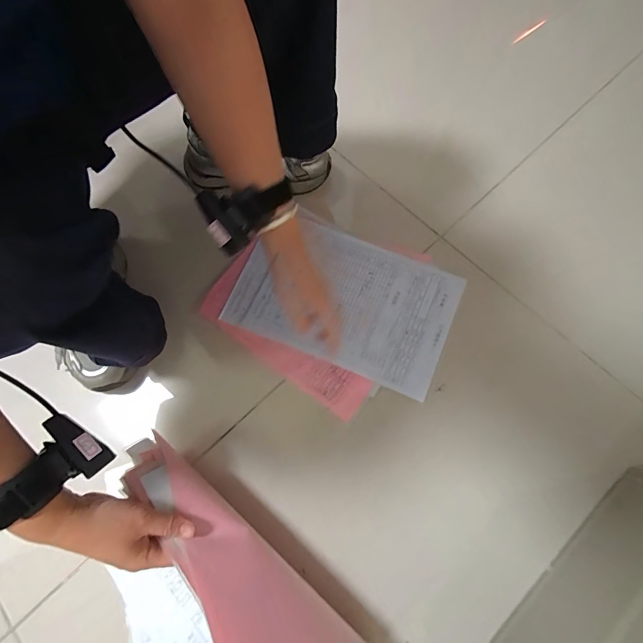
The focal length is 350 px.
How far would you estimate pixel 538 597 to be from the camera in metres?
0.429

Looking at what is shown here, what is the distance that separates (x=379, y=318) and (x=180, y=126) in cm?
47.4

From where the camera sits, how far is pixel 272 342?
54.9 centimetres

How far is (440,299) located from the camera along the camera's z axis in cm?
55.5

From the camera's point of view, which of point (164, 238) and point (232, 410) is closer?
point (232, 410)

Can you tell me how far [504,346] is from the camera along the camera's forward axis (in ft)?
1.869

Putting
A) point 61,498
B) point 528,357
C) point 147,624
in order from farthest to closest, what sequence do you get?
point 528,357 → point 147,624 → point 61,498

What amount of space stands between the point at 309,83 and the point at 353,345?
1.155 ft

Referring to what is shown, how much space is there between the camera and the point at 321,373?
0.528 metres

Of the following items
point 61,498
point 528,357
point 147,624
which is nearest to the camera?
point 61,498

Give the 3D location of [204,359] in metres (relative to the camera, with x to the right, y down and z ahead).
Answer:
(-0.180, 0.058, 0.543)

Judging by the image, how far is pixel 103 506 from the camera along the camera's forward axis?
337 millimetres

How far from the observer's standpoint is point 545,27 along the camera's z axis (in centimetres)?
207.3

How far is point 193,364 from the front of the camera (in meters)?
0.540

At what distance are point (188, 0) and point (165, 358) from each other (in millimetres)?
429

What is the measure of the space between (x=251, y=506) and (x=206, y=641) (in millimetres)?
147

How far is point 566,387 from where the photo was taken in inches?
20.82

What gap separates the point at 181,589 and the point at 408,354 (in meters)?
0.425

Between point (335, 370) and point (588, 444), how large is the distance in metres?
0.370

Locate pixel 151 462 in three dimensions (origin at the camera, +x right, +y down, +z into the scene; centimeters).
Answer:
(-19.8, 16.4, 41.4)

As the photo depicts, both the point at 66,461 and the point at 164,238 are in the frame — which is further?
the point at 164,238

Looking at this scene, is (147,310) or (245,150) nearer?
(245,150)

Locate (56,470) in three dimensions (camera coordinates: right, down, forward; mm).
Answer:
(-246, 139, 330)
